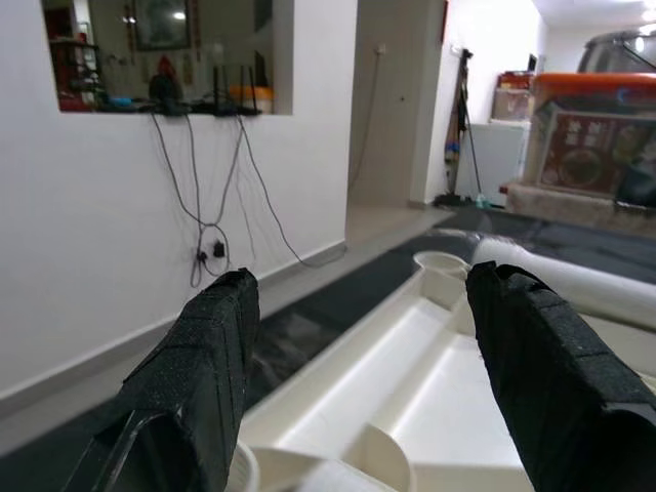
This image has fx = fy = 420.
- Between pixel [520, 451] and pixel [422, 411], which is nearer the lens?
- That's pixel [520, 451].
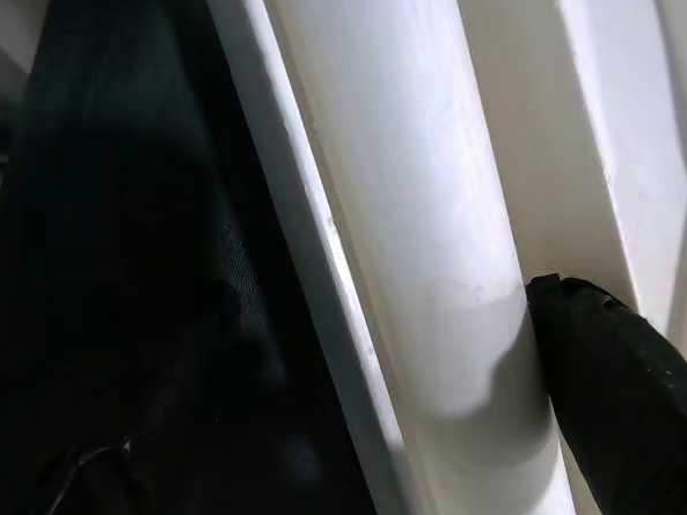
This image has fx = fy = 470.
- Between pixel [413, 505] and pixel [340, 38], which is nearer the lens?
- That's pixel [340, 38].
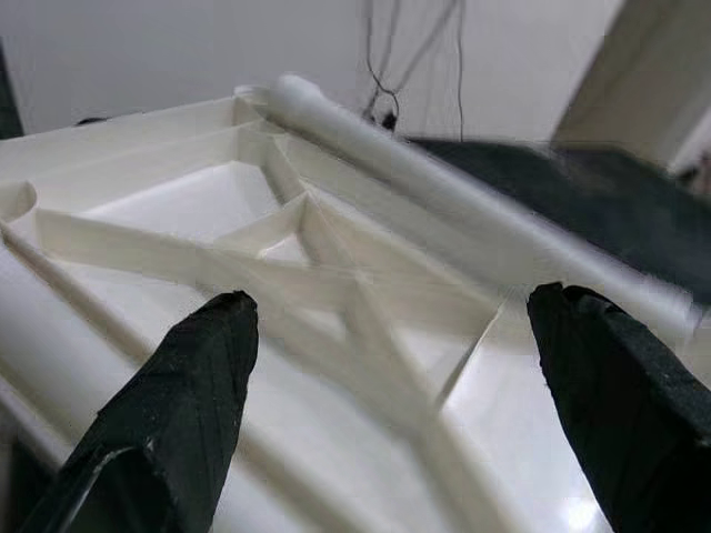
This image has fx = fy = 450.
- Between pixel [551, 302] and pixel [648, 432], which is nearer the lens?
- That's pixel [648, 432].
